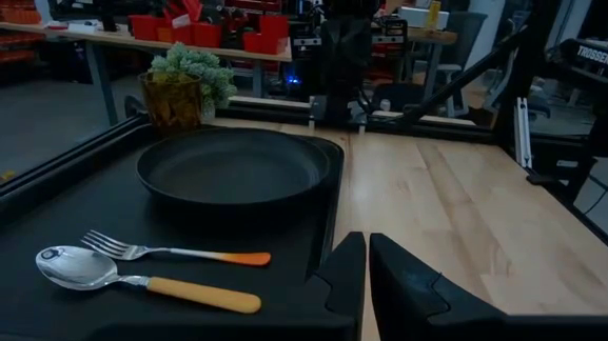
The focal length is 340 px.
[request] Would you say the handle located at x=239, y=301 is left or right of the gripper?
[reply] left
[request] In which direction and by how much should the end effector translate sideways to align with the fork located at x=122, y=252?
[reply] left 221mm
[request] For alignment with the spoon located at x=74, y=266, what lateral step should the arm take?
[reply] left 235mm
[request] Is it an upward or downward move in the gripper's image to point at the fork located at x=122, y=252?
[reply] down
